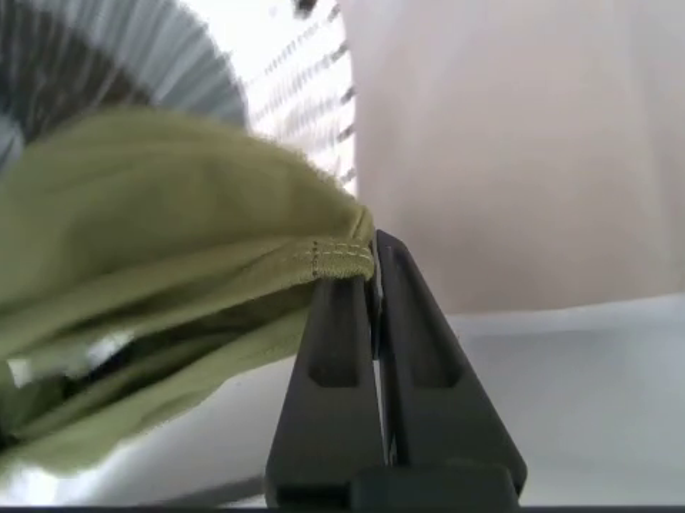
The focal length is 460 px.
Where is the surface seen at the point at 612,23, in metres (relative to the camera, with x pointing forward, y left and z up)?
(0.693, -0.399, 0.345)

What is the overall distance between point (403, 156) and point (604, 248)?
1.290 ft

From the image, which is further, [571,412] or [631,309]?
[571,412]

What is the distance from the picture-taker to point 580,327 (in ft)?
2.320

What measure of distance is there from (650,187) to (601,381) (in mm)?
310

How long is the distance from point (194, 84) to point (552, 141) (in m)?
0.549

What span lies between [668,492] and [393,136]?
72.9cm

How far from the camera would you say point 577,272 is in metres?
0.708

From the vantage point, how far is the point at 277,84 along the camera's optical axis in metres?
0.417

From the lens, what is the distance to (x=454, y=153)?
0.844 metres

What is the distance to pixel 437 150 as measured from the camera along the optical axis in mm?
865

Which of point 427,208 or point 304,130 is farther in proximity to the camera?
point 427,208

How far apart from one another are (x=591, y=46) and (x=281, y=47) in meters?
0.550

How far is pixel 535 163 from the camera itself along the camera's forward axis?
754 millimetres

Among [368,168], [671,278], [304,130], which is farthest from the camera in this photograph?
[368,168]

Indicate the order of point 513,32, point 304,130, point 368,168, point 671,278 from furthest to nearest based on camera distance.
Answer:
point 368,168, point 513,32, point 671,278, point 304,130

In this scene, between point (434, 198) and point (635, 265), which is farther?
point (434, 198)

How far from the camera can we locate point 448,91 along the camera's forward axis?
33.73 inches

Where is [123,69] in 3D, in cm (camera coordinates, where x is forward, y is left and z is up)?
(52.9, 25.6, 21.9)

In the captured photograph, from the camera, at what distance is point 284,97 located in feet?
1.366

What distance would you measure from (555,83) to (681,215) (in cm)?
27.2

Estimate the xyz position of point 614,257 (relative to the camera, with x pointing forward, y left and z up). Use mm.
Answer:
(677, -391, -1)

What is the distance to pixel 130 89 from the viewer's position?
1.787 ft
